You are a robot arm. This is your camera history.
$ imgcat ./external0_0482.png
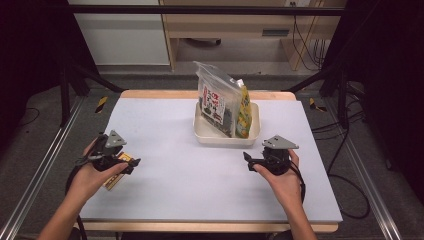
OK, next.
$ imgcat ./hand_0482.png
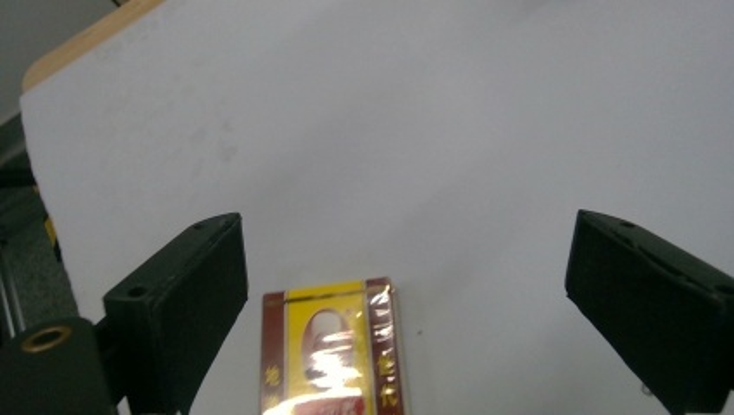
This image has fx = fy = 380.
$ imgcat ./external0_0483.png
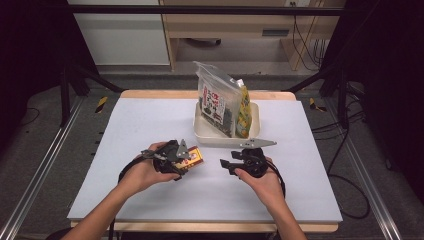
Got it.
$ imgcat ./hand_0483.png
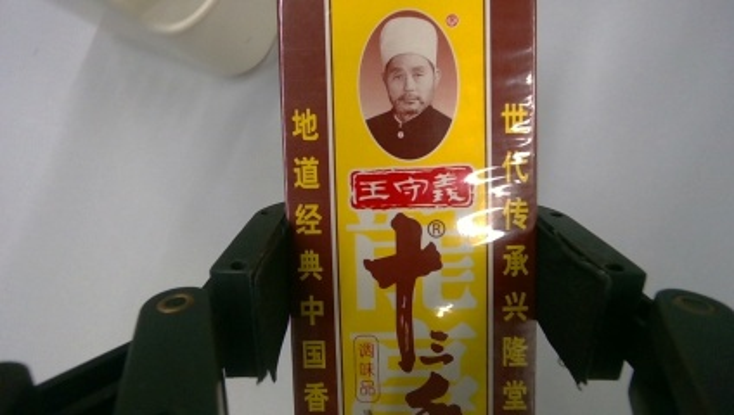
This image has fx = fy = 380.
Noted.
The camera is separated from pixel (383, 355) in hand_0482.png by 15.1 cm.
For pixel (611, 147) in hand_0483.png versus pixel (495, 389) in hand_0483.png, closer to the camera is pixel (495, 389) in hand_0483.png.
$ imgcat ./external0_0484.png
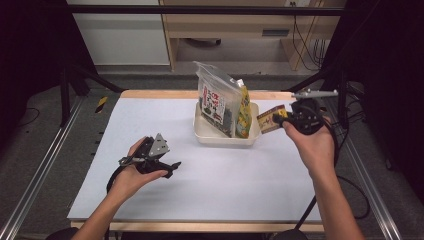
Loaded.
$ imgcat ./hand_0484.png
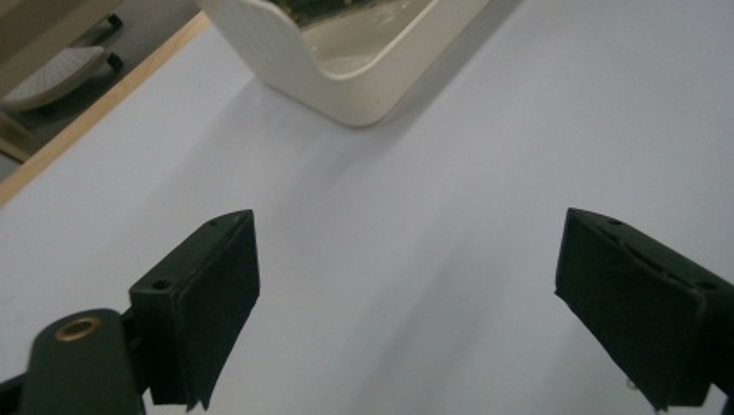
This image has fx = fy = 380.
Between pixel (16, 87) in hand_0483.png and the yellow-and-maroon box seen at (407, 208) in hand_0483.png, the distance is 29.2 cm.
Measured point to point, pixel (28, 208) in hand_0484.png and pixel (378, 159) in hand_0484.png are 27.7 cm apart.
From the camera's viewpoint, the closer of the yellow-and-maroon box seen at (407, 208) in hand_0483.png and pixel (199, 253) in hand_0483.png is the yellow-and-maroon box seen at (407, 208) in hand_0483.png.
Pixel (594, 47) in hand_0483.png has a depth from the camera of 14.6 cm.
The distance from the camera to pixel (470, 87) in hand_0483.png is 7.7 cm.
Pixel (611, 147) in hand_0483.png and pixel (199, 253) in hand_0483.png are 18.4 cm apart.
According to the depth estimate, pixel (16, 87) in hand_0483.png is 23.8 cm from the camera.
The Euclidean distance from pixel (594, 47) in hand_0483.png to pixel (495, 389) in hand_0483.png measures 13.6 cm.
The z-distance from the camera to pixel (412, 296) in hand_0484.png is 18.1 cm.
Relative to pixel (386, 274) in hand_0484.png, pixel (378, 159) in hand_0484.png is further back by 3.6 cm.
